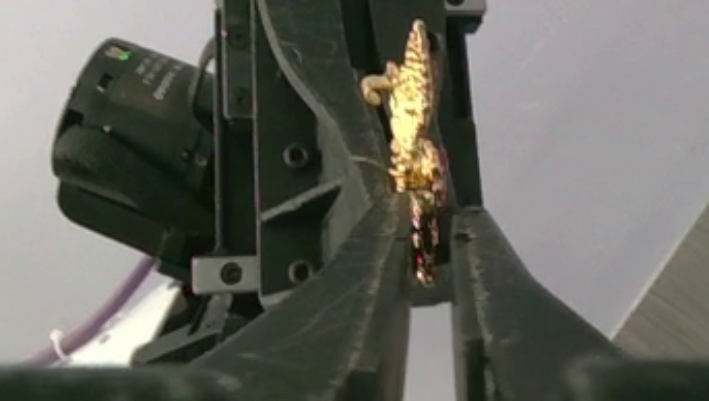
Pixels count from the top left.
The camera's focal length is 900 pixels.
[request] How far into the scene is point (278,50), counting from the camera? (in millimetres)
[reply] 219 mm
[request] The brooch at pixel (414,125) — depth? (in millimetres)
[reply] 172 mm
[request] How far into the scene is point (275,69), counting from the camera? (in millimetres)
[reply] 241 mm
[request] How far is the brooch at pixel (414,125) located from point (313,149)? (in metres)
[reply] 0.066 m
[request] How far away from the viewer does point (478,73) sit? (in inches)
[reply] 29.3 in
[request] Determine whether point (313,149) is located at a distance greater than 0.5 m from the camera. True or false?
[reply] false
